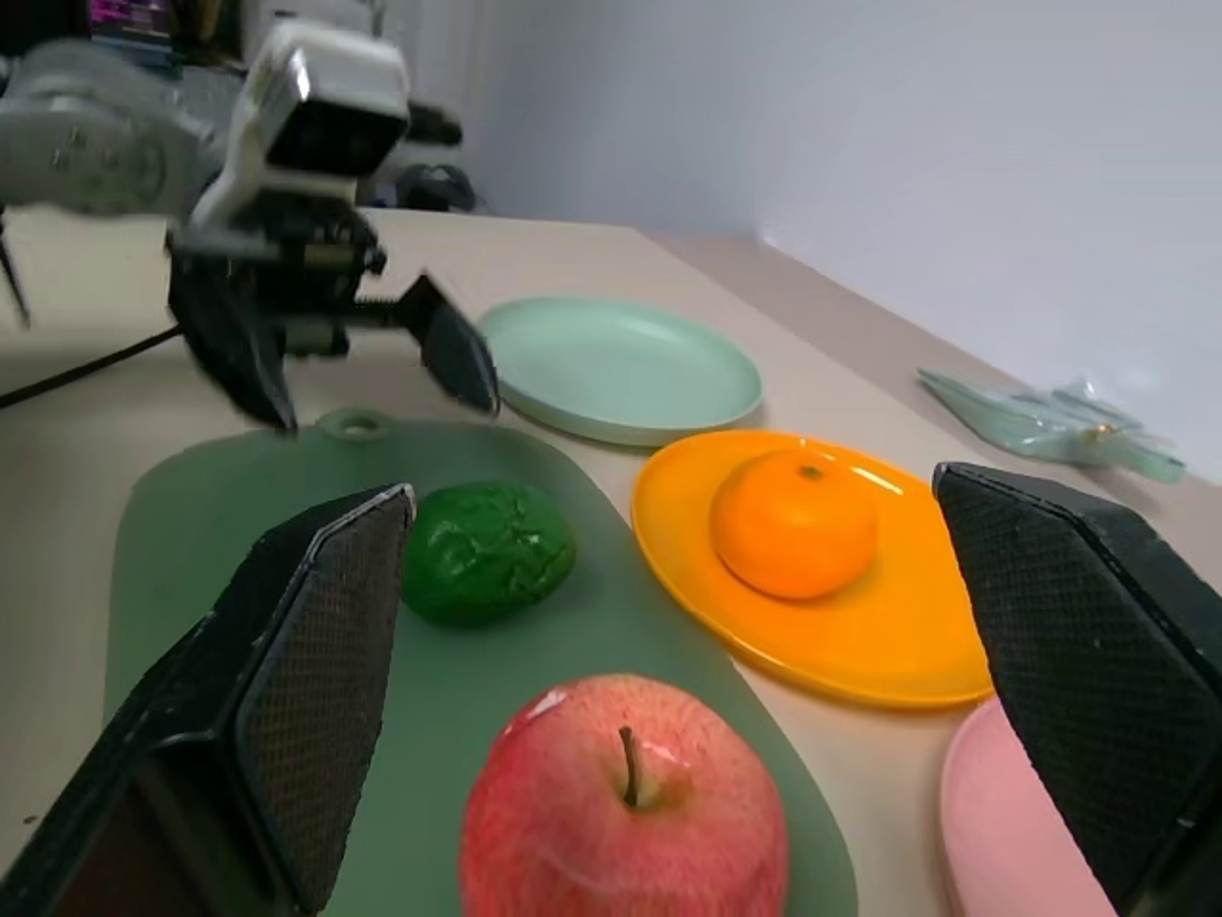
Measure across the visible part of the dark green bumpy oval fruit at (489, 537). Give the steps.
Actual size ≈ 5.0 cm
Edge pixels: (489, 482), (489, 621)
Size in pixels = 621 - 482 = 139 px
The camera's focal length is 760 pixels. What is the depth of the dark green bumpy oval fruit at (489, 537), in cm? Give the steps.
Depth = focal length × actual size / size in pixels = 760 × 5.0 / 139 = 27.3 cm
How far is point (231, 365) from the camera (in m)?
0.260
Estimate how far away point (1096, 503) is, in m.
0.077
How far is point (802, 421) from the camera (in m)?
0.527
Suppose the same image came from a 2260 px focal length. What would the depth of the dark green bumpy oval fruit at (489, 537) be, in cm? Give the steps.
Depth = focal length × actual size / size in pixels = 2260 × 5.0 / 139 = 81.3 cm
